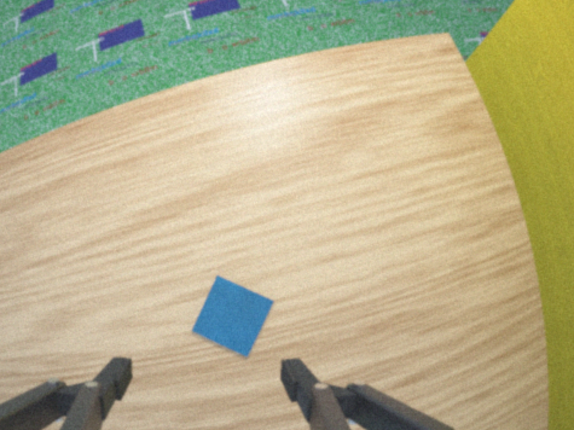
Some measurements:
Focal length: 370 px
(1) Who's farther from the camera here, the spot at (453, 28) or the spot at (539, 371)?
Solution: the spot at (453, 28)
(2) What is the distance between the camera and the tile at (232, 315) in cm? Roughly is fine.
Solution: 39 cm
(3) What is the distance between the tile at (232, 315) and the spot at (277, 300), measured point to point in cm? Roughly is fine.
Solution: 5 cm
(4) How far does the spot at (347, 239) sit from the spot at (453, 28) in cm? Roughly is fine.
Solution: 136 cm
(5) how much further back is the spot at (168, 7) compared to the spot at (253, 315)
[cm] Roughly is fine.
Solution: 86 cm
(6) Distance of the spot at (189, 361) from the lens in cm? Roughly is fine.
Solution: 38 cm
